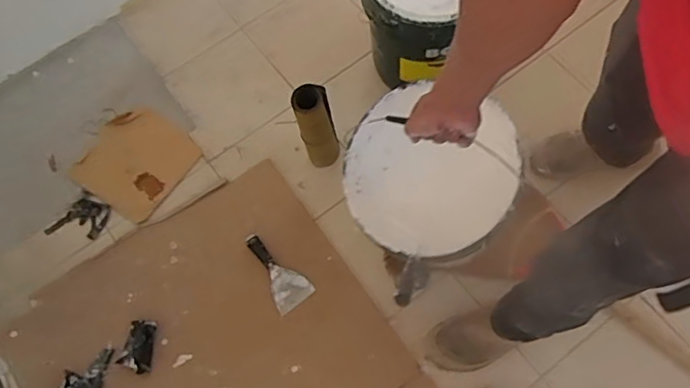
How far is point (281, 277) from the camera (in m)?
1.406
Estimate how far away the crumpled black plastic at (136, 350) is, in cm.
134.6
